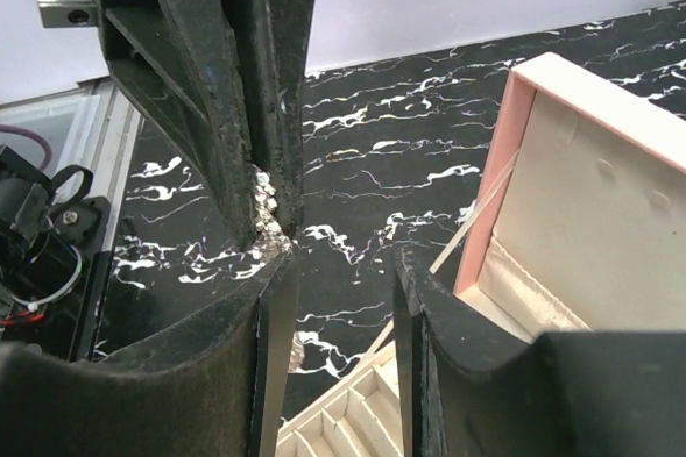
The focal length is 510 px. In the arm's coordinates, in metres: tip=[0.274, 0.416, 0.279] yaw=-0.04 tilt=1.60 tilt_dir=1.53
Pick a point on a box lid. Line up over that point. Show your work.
Box lid: at (620, 140)
Where the gripper would land: (391, 445)
Gap right in the picture ≈ 0.109 m
Gap up in the picture ≈ 0.067 m
Picture right, in the arm's axes = (cos(yaw), sin(yaw)) = (cos(-0.04), sin(-0.04)) = (0.999, -0.040)
Picture up, in the arm's axes = (-sin(yaw), cos(yaw)) = (0.040, 0.999)
Move = gap right × picture right + gap up × picture up = 0.109 × (0.999, -0.040) + 0.067 × (0.040, 0.999) = (0.112, 0.063) m
Goal = tip + move = (0.274, 0.416) + (0.112, 0.063) = (0.386, 0.479) m
Length of the move = √(0.112² + 0.063²) = 0.129 m
Lined up already (within 0.02 m)? 0.129 ≥ 0.02, so no
